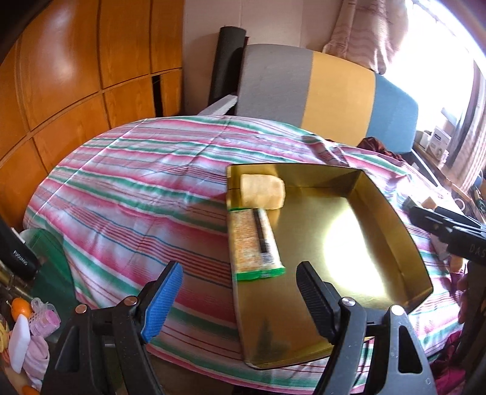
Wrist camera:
Would turning the camera to the left make the striped cloth at column 136, row 188 drift toward the edge of the frame? no
Swinging the camera left or right would put the gold tray at column 391, row 218 farther from the centre of view. Which is it? left
